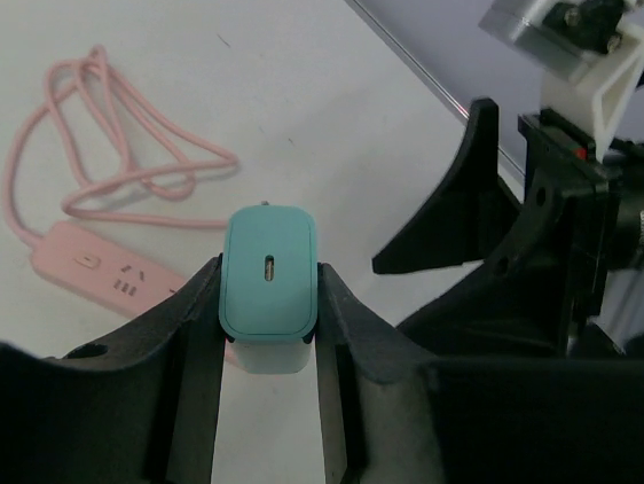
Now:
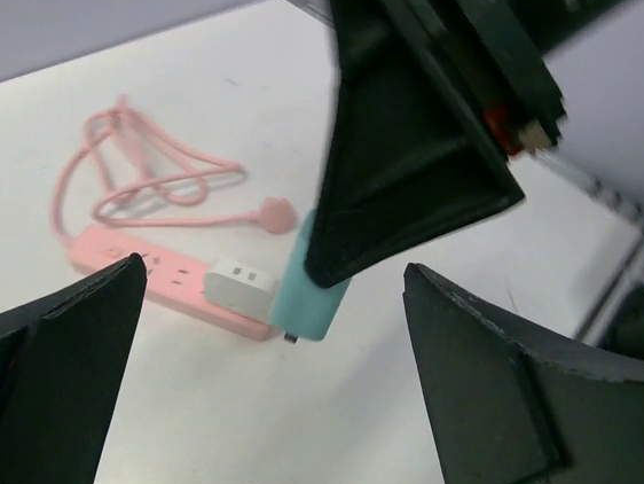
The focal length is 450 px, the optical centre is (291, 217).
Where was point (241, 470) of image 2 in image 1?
out of view
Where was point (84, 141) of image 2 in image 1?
[44, 96]
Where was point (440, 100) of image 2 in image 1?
moved
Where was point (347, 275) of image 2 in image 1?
moved
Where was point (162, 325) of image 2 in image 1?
hidden
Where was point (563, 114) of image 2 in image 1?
moved
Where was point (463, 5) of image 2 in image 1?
moved
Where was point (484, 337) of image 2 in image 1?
on the gripper
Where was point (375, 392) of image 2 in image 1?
hidden
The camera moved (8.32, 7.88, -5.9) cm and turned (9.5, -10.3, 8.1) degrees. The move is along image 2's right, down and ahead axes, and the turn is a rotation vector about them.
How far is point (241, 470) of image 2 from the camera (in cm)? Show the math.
Match in image 1: out of view, so can't triangulate
Estimated depth ≈ 34.7 cm
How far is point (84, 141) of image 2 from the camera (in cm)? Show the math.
Match in image 1: (44, 96)
Lens distortion: small
With the camera's turn undone = (44, 96) rotated by (-9.5, 10.3, -8.1) degrees = (137, 206)
Disparity in y = 206 − 141 = 65 px
Pixels from centre = 206 − 217 = -11 px
Depth = (focal length × move down − pixels from centre × move ahead) ÷ disparity = (450 × 7.88 − (-11) × (-5.9)) ÷ 65 = (3546 − 64.9) ÷ 65 = 3481.1 ÷ 65 = 53.6 cm
